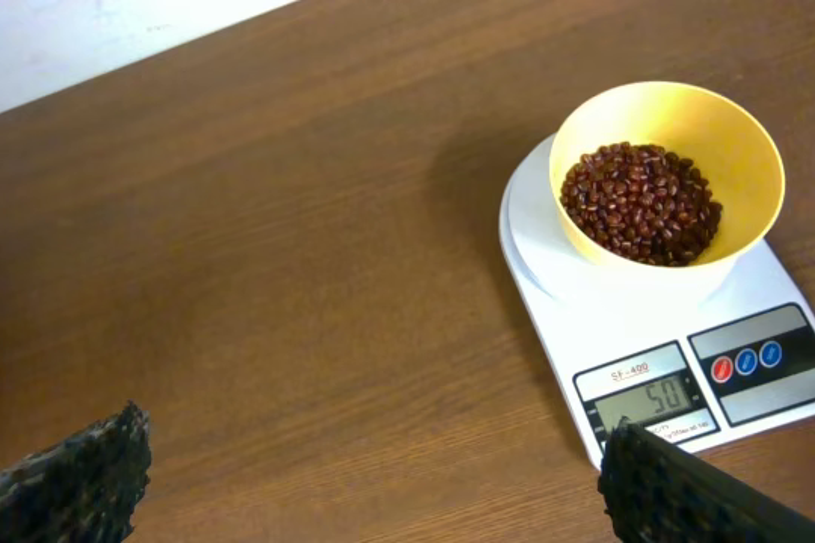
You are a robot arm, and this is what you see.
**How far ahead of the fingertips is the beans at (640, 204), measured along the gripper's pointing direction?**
21.6cm.

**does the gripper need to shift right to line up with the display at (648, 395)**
Yep.

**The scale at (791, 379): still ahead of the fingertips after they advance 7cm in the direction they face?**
Yep.

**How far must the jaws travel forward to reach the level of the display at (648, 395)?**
15.8cm.

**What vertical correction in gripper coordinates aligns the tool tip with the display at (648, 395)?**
Down: 12.2cm.

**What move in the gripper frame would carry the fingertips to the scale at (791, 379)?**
Right: 23.8cm, then down: 10.8cm, then forward: 15.6cm.

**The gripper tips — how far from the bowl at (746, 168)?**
29.3cm.

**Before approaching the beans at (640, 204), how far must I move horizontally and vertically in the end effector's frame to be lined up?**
Right: 15.8cm, then down: 2.2cm.

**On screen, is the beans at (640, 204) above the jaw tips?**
Yep.

